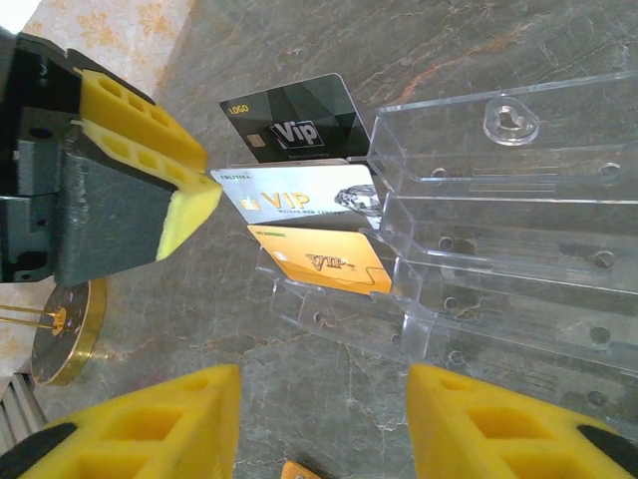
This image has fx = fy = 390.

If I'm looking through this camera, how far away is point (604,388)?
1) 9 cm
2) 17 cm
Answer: 2) 17 cm
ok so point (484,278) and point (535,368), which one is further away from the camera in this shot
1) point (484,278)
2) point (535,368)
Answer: 1) point (484,278)
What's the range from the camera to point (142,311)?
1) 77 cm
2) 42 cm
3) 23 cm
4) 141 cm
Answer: 2) 42 cm
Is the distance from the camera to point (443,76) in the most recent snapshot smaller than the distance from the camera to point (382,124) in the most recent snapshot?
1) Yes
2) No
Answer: 2) No
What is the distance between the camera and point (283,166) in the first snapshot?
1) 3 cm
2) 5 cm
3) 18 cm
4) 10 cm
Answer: 3) 18 cm
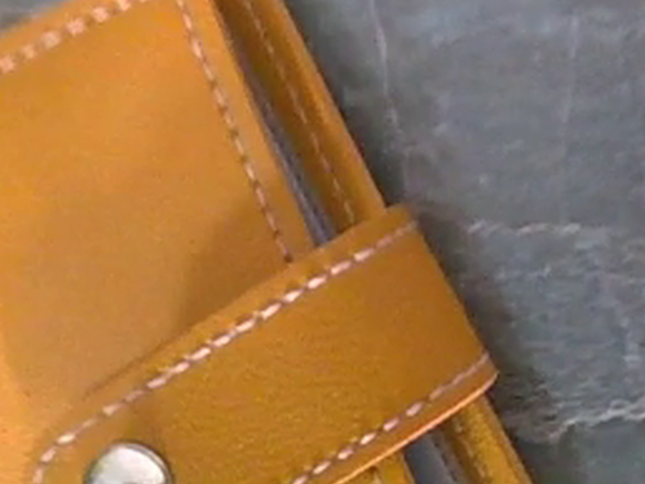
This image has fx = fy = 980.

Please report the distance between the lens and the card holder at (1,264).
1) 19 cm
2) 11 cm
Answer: 2) 11 cm
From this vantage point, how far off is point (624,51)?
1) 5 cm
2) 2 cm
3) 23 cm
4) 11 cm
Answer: 4) 11 cm
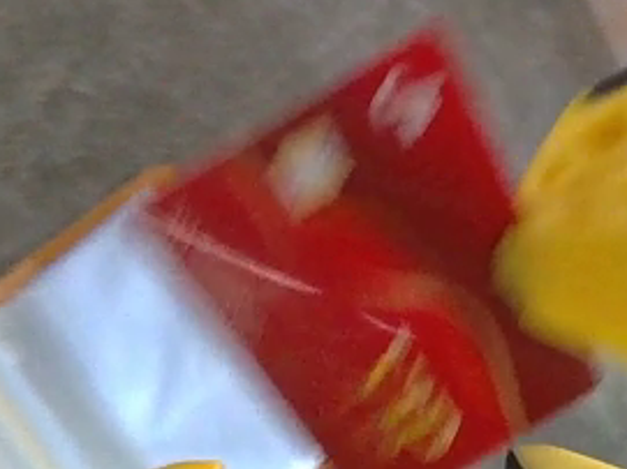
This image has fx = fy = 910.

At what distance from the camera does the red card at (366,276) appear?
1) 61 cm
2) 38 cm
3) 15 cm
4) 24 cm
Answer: 3) 15 cm
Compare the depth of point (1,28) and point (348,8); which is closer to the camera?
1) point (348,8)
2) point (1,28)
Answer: 2) point (1,28)
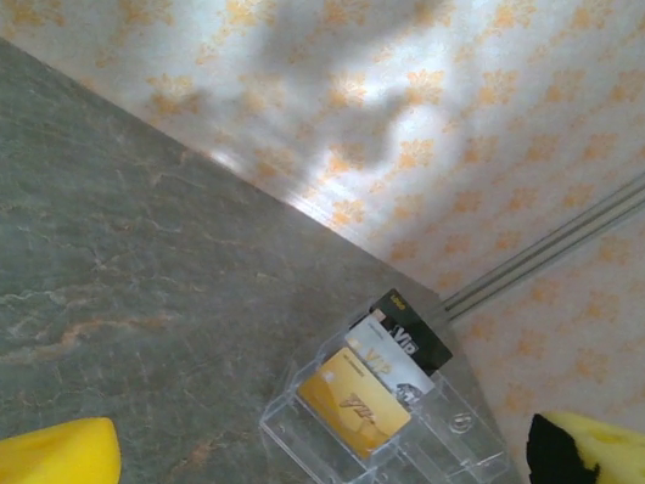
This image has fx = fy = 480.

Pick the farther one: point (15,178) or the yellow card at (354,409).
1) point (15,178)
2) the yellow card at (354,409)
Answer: 2) the yellow card at (354,409)
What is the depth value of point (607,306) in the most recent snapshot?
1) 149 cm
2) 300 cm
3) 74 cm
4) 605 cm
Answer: 3) 74 cm
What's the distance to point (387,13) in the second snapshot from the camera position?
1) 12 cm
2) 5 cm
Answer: 1) 12 cm
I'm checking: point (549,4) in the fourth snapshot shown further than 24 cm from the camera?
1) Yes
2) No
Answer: 1) Yes
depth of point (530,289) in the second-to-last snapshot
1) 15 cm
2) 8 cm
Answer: 1) 15 cm
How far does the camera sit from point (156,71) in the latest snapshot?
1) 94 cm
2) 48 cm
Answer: 2) 48 cm
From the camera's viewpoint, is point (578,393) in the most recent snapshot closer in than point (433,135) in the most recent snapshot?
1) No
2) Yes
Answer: 1) No
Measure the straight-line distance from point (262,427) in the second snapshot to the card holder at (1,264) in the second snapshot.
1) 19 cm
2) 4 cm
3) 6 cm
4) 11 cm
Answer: 2) 4 cm
